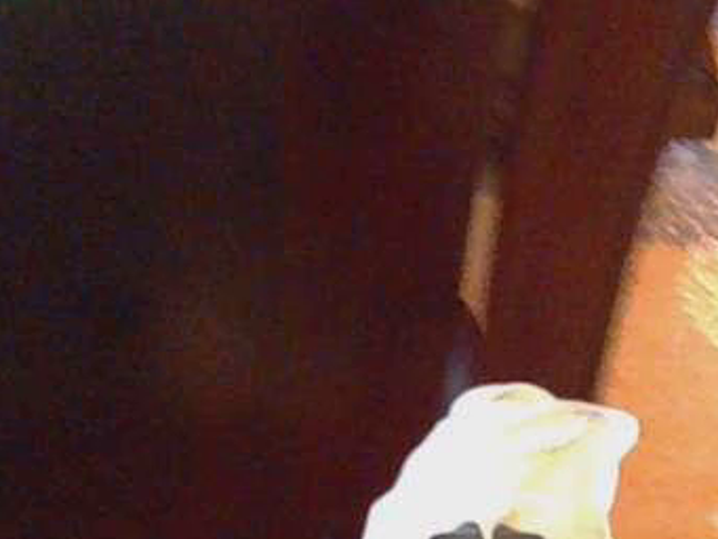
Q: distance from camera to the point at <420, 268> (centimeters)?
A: About 81.3 centimeters.
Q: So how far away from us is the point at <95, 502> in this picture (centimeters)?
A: The depth is 65.9 centimeters.
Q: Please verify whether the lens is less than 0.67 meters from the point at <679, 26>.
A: Yes
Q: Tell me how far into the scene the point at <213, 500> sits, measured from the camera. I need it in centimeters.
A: It's roughly 66.5 centimeters from the lens.
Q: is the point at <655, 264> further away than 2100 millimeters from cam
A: No
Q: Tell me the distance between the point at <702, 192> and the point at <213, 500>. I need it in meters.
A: Around 0.900 meters.
